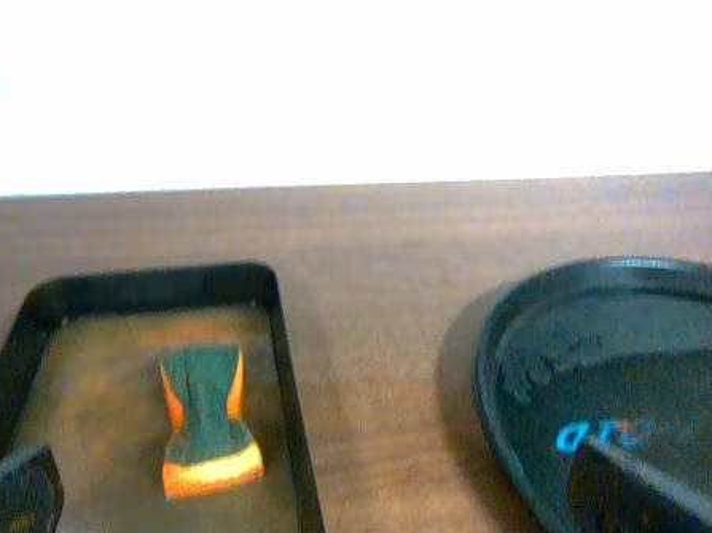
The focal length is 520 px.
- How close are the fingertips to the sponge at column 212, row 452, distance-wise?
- approximately 203 mm
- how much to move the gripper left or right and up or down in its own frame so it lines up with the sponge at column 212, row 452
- left by 57 mm, down by 133 mm
